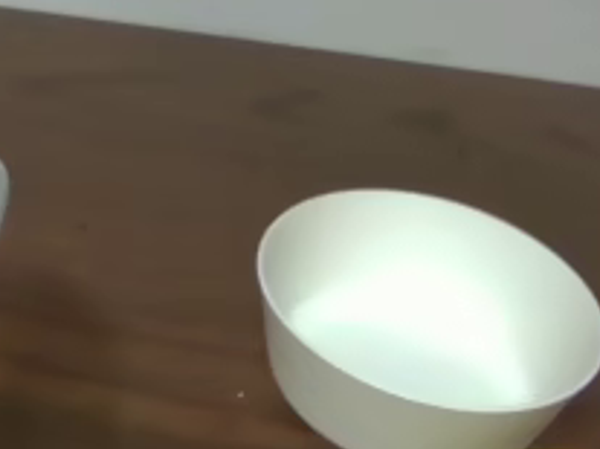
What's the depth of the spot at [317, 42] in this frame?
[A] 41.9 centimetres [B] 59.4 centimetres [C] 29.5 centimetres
B
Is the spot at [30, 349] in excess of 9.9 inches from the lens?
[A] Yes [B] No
A
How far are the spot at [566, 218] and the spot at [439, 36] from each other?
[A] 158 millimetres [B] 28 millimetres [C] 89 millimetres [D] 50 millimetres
A
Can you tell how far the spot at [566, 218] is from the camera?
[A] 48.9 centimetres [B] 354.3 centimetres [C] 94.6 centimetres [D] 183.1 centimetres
A
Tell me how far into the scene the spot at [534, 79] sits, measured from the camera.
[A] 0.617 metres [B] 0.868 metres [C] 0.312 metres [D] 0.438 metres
A
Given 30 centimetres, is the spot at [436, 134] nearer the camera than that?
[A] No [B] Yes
A
